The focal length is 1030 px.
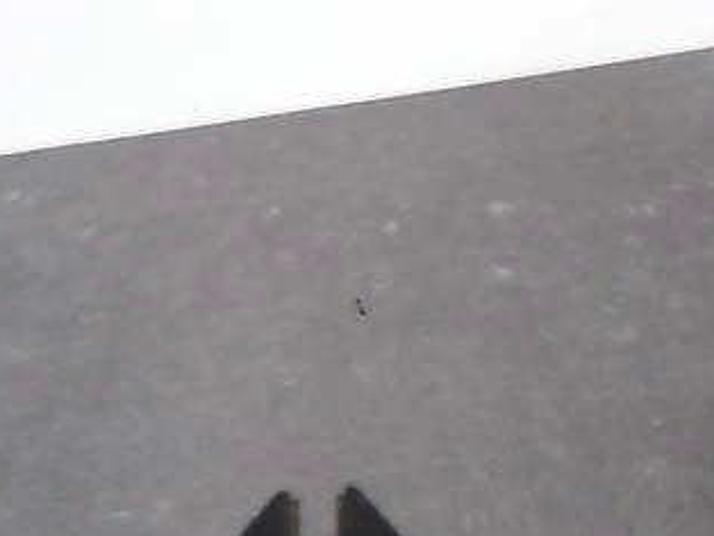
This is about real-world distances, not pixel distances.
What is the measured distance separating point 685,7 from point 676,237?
29.3 centimetres

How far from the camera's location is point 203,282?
1.864 ft

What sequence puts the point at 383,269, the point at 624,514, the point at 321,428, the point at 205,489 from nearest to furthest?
the point at 624,514
the point at 205,489
the point at 321,428
the point at 383,269

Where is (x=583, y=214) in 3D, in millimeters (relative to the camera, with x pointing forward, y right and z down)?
(591, 128, -30)

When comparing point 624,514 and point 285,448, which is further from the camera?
point 285,448

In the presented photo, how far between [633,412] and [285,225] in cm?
25.5

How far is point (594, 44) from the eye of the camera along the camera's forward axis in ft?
2.57

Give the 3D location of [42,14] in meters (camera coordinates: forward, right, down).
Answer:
(0.709, -0.218, -0.175)

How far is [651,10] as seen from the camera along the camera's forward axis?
776 mm

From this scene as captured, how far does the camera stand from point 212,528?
0.40 metres

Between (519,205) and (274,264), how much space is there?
0.15 m

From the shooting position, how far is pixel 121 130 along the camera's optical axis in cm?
75.7

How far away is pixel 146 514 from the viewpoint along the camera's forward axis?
0.41 metres

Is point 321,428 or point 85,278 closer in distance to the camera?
point 321,428

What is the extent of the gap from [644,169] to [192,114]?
0.33 m

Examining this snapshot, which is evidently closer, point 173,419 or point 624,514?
point 624,514

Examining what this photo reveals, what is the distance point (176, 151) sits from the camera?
73.4cm

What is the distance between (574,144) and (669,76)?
129mm

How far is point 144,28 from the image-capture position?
72.4 centimetres

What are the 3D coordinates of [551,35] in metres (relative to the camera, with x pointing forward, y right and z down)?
(0.773, 0.144, -0.173)

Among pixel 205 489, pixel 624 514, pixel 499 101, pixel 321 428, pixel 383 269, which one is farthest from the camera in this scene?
pixel 499 101

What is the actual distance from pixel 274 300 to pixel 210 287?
4.1 cm

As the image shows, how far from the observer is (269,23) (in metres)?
0.73
